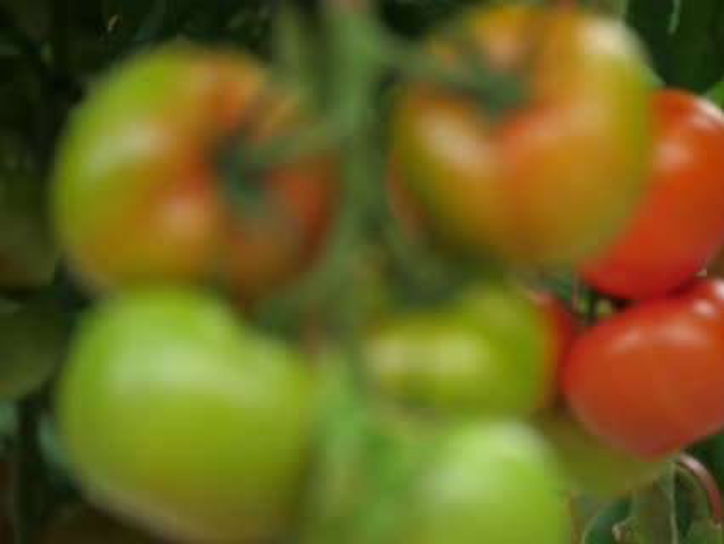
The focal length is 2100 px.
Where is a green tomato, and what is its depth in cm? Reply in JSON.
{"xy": [464, 354], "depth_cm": 58.0}
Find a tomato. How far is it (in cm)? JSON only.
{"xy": [184, 179], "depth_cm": 57.0}
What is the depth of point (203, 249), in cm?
56.6
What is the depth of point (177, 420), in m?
0.53
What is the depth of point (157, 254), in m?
0.56
